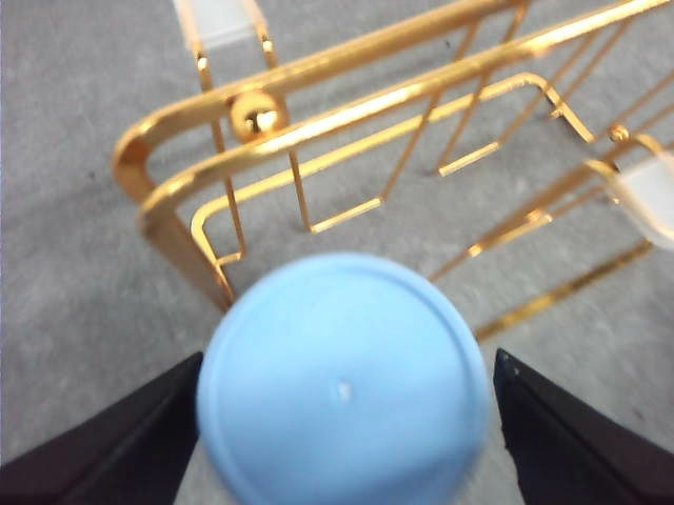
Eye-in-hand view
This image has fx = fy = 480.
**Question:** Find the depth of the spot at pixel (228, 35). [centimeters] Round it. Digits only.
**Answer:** 12

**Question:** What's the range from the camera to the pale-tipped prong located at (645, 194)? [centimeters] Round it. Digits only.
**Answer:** 12

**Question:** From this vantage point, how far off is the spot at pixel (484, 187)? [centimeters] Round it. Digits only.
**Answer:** 28

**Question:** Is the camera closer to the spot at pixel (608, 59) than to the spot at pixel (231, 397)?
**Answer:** no

